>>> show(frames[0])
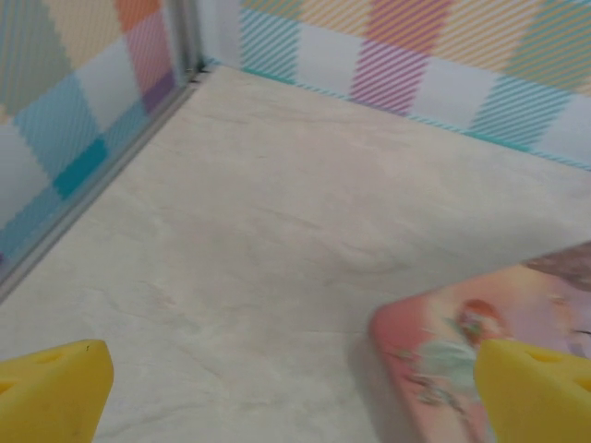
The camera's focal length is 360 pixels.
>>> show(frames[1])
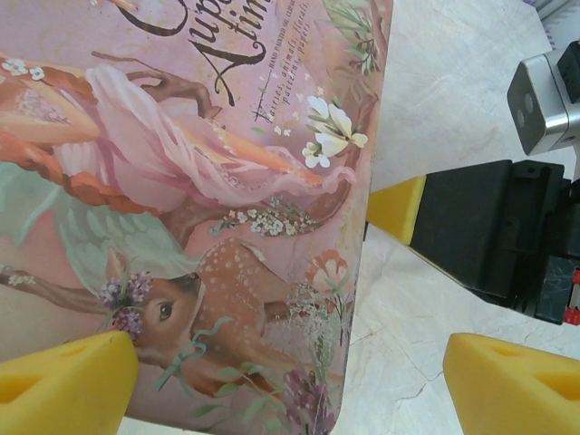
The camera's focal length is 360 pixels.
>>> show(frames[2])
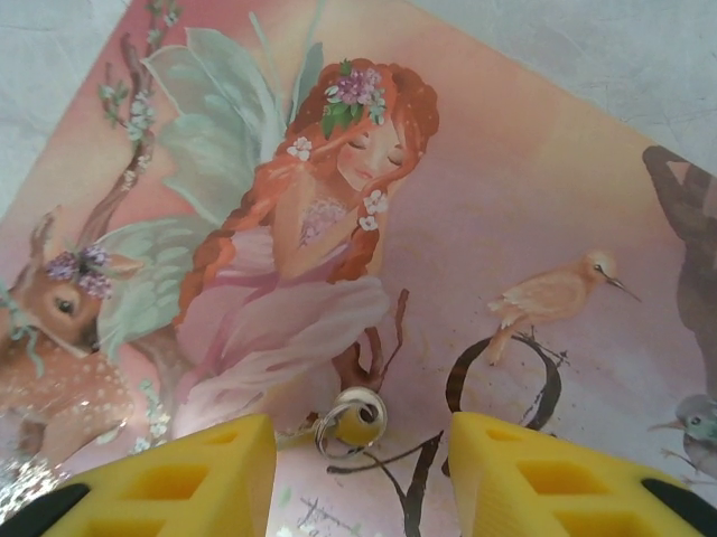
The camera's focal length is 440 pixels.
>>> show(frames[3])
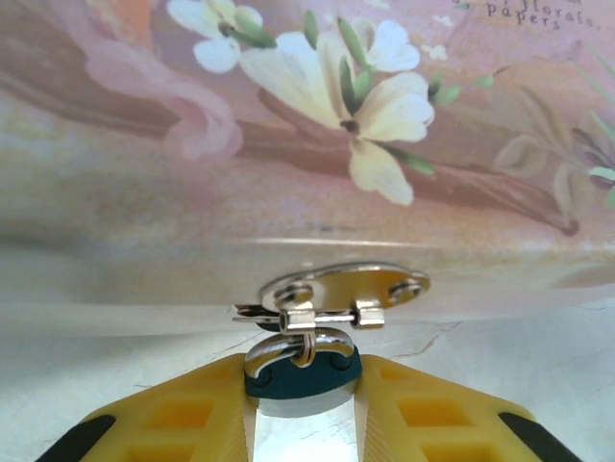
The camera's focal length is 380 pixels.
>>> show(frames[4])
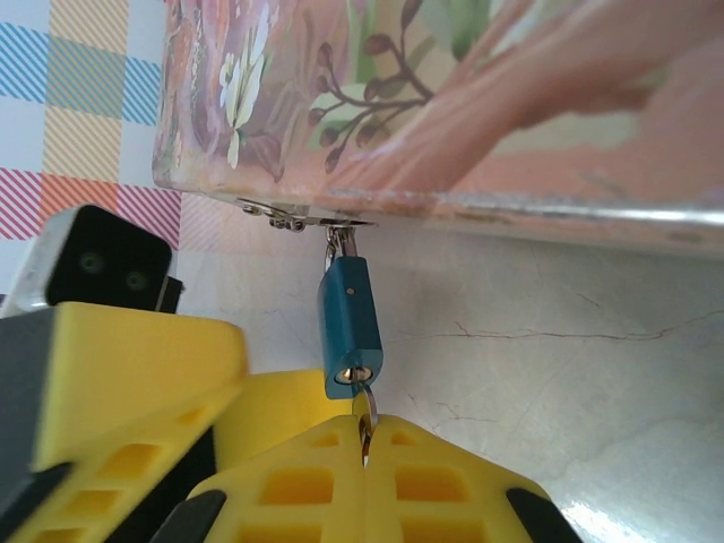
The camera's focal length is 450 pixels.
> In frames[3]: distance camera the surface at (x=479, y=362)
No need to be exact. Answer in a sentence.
The depth of the surface at (x=479, y=362) is 19 cm.
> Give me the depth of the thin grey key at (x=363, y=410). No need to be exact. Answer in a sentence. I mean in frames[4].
The thin grey key at (x=363, y=410) appears at a camera distance of 9 cm.
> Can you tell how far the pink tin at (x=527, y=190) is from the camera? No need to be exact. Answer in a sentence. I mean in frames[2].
The pink tin at (x=527, y=190) is at a depth of 11 cm.
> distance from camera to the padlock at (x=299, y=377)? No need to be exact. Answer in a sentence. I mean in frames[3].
In camera coordinates, the padlock at (x=299, y=377) has a depth of 8 cm.
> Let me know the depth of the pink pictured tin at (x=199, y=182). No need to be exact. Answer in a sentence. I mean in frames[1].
From where the picture was taken, the pink pictured tin at (x=199, y=182) is about 12 cm away.
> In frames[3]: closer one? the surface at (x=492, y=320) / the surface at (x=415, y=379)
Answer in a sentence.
Looking at the surface at (x=492, y=320) and the surface at (x=415, y=379), the camera sits closer to the surface at (x=415, y=379).
